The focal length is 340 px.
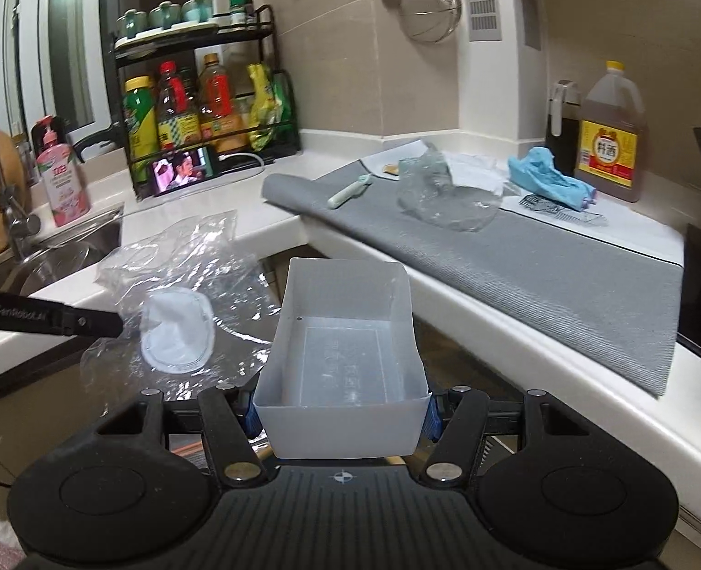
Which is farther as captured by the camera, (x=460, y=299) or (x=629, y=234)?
(x=629, y=234)

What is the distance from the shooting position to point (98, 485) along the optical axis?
0.04m

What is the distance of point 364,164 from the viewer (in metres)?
0.55

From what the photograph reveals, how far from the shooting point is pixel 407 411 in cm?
10.0

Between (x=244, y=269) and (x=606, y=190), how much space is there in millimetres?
622

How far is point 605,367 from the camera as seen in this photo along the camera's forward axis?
16.9 cm

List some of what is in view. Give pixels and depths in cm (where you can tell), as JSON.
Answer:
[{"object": "large amber bottle", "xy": [611, 132], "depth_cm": 42.8}, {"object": "mask", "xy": [176, 333], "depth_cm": 21.0}, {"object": "crumpled clear wrapper", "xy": [444, 192]}, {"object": "pale green toothbrush", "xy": [347, 194], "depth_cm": 39.1}, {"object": "grey mat", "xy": [530, 265], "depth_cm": 26.3}, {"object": "blue glove", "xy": [549, 178], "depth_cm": 39.0}]

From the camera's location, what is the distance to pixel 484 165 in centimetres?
44.7

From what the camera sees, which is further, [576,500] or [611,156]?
[611,156]

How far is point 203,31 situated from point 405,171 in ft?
2.00

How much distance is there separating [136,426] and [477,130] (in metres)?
0.76

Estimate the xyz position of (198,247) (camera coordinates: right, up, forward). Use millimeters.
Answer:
(-118, 29, 245)

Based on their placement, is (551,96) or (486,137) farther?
(486,137)

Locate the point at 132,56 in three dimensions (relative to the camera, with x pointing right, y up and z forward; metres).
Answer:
(-0.508, 0.543, 0.543)

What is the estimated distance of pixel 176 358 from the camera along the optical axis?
0.662ft

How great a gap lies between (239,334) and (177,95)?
65.4 cm

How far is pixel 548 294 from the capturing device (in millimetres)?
218

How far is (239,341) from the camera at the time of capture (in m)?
0.21
